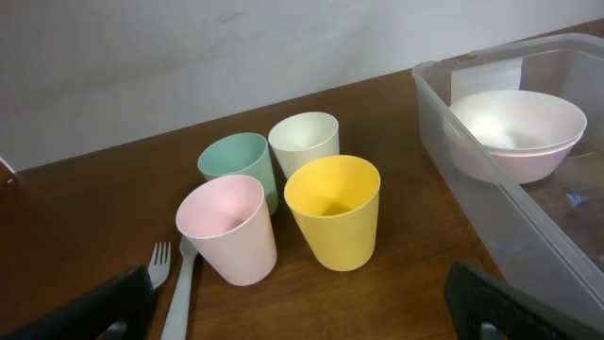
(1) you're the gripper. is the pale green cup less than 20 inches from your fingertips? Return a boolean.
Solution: true
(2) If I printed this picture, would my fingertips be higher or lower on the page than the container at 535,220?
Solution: lower
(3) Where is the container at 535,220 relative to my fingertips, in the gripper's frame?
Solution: 5.3 inches right, 1.2 inches down and 3.0 inches forward
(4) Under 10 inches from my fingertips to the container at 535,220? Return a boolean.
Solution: true
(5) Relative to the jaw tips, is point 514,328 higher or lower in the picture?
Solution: lower
